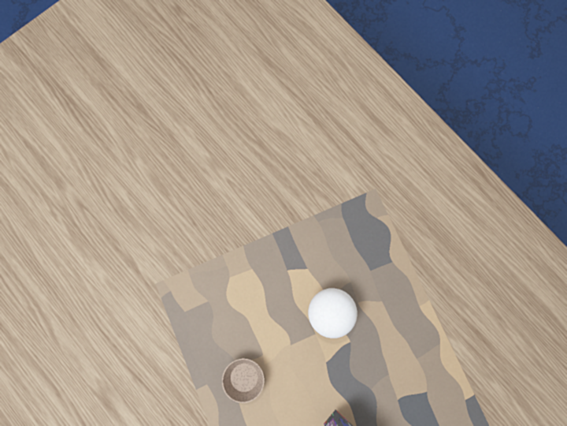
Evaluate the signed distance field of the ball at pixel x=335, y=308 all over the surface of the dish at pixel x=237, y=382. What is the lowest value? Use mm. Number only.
91
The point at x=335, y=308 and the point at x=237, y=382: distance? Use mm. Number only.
179
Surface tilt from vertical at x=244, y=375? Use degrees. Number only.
90
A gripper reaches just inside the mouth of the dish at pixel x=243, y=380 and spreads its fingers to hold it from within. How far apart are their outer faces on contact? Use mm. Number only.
55
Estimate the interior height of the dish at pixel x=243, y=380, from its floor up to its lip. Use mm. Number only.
20
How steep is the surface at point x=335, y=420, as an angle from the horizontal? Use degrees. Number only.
90
